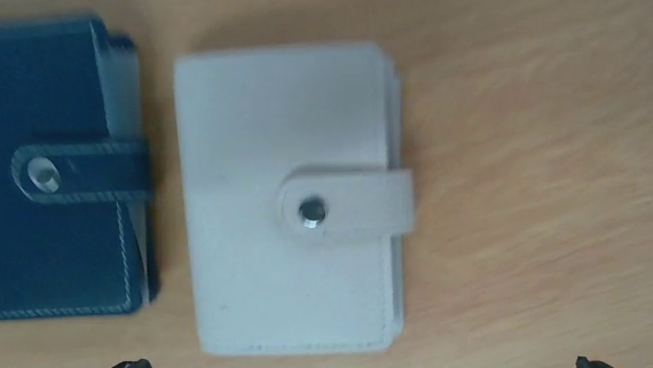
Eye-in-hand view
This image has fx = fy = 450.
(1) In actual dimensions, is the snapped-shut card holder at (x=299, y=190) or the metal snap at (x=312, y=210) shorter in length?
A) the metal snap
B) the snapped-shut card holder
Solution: A)
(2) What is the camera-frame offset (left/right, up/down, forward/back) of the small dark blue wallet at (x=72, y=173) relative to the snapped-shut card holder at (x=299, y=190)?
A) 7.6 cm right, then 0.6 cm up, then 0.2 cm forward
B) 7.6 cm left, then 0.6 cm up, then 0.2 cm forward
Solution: B)
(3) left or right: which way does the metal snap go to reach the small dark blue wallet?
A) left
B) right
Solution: A)
